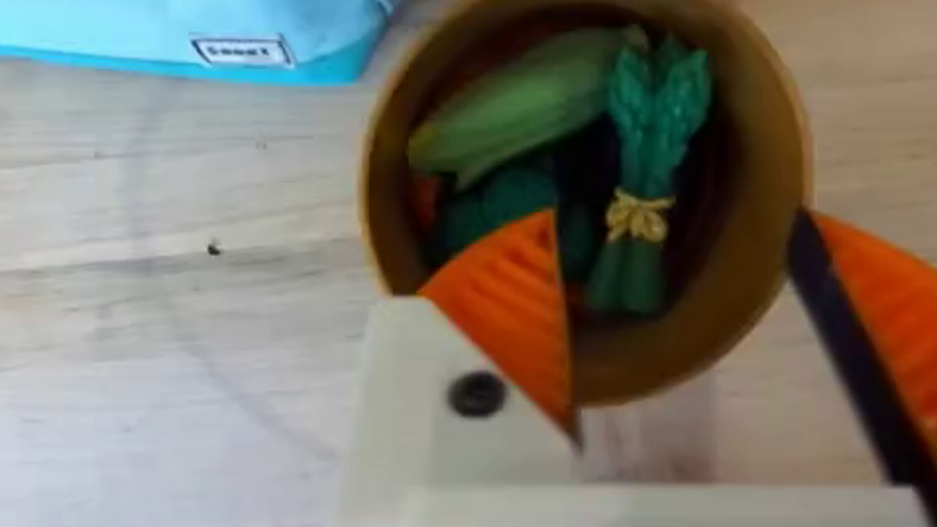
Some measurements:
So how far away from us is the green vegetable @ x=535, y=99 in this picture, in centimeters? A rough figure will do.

Roughly 25 centimeters

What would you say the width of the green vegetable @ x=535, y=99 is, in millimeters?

Roughly 32 millimeters

